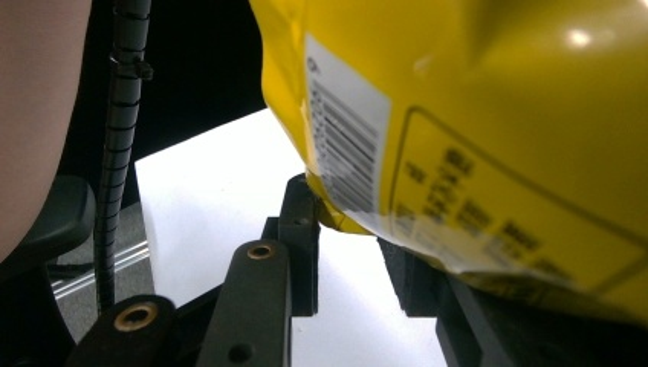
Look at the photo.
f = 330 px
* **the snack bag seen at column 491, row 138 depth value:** 4 cm.
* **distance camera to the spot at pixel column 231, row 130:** 39 cm.
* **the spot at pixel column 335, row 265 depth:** 24 cm.
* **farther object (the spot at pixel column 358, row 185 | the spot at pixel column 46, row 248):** The spot at pixel column 46, row 248.
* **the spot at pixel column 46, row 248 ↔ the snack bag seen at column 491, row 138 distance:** 29 cm.
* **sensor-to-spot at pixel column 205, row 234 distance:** 28 cm.
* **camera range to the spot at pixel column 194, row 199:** 32 cm.
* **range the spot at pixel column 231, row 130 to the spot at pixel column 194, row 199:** 11 cm.
